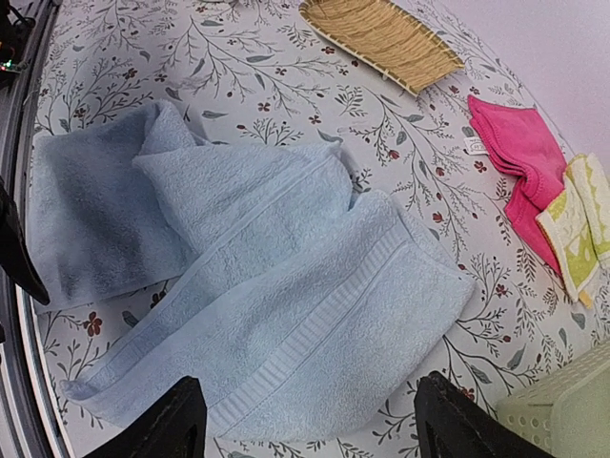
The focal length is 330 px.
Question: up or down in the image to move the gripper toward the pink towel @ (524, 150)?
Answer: up

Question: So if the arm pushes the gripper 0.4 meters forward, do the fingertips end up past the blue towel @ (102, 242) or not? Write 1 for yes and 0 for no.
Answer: 1

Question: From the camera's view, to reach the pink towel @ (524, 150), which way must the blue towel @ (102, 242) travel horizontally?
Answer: right

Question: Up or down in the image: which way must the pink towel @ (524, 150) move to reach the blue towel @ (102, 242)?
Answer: down

